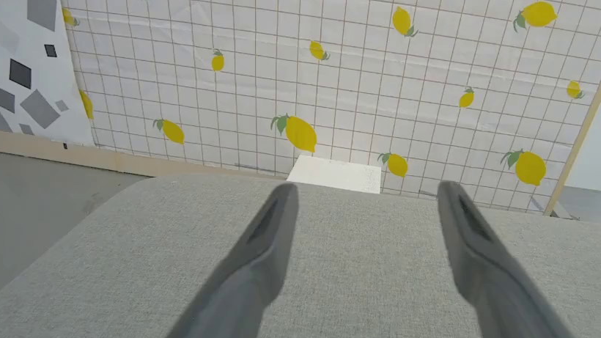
Camera-to-point at (65, 322) range in centimeters?
=> 26.8 cm
Is distance camera to the point at (363, 64) smaller than 40 cm?
=> no
Next: the point at (522, 126) or the point at (596, 126), which is closer to the camera?
=> the point at (522, 126)
So how far away from us is the point at (345, 69) in this picture in centimeters?
=> 83.3 cm
